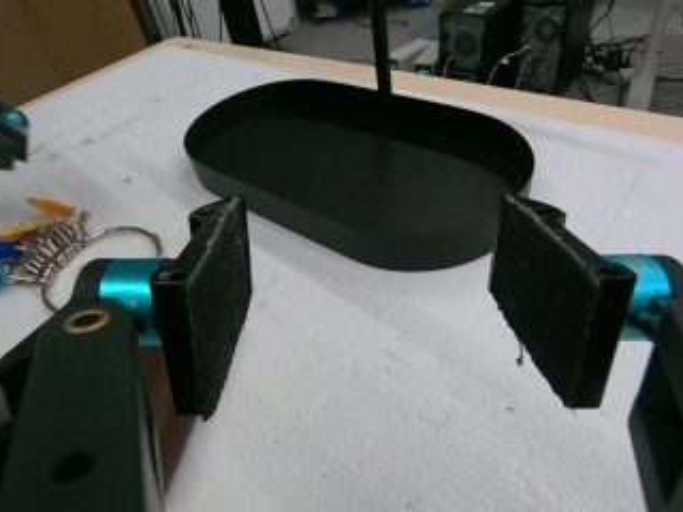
Operator: depth from camera for pixel <314, 118>
Measure in cm. Number only.
Robot: 44.5
Operator: Kindly provide the distance between pixel <227, 291> and pixel <141, 124>. Measure in cm. Number only.
Robot: 47.3
Operator: Work out how far pixel <227, 291> is from the camera's viewpoint. Measure in cm. Number only.
Robot: 9.5
Operator: Going by depth from the camera, is pixel <432, 451> the nearer one relative to pixel <355, 316>?
Robot: Yes
